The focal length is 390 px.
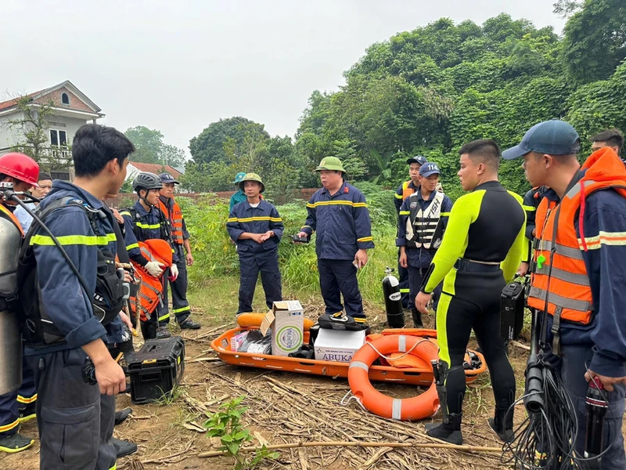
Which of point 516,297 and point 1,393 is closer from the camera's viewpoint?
point 1,393

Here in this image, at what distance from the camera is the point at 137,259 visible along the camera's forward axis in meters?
4.42

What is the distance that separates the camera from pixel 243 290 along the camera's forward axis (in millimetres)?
5621

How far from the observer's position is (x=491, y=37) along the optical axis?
25.1 metres

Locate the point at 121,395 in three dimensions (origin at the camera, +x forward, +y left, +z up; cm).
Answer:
(390, 189, -159)

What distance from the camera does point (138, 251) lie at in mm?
4395

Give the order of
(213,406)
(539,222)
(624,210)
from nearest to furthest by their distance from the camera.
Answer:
(624,210) → (539,222) → (213,406)

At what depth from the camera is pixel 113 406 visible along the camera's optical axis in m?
2.26

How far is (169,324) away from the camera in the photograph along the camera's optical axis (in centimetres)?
586

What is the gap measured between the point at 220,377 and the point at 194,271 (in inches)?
181

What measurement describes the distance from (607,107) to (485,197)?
13311 millimetres

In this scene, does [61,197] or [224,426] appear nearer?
[61,197]

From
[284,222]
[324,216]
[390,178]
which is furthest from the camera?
[390,178]

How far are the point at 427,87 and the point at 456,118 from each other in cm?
337

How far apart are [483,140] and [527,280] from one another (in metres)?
1.02

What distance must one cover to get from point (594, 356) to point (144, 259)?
4.20 m

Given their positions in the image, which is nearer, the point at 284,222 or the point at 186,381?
the point at 186,381

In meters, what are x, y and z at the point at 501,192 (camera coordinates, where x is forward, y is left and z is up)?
(2.76, -1.32, 0.30)

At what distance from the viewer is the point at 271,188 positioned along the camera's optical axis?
1450 cm

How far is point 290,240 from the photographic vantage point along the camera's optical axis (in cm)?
862

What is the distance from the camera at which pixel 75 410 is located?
1813 mm

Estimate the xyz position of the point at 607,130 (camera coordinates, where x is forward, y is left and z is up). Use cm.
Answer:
(394, -294, 104)

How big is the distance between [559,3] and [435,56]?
22.4 feet
